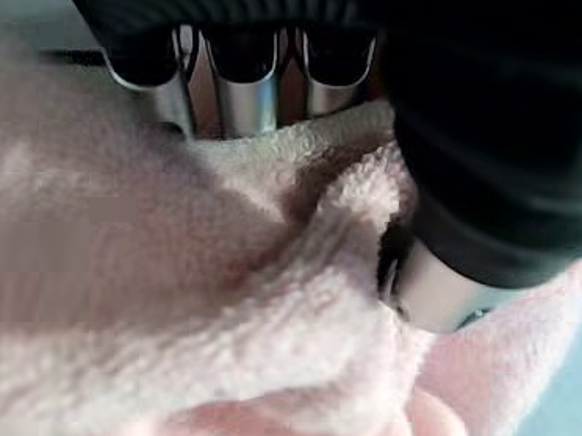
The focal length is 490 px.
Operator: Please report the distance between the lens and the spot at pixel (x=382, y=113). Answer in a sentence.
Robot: The range from the camera to the spot at pixel (x=382, y=113) is 12.2 cm.
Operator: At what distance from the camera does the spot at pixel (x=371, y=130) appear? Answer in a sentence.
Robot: The spot at pixel (x=371, y=130) is at a depth of 12.2 cm.
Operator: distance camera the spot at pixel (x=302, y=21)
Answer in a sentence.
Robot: The distance between the lens and the spot at pixel (x=302, y=21) is 8.9 cm.
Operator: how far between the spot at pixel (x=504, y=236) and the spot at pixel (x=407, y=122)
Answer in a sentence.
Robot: The straight-line distance between the spot at pixel (x=504, y=236) and the spot at pixel (x=407, y=122) is 2.3 cm.
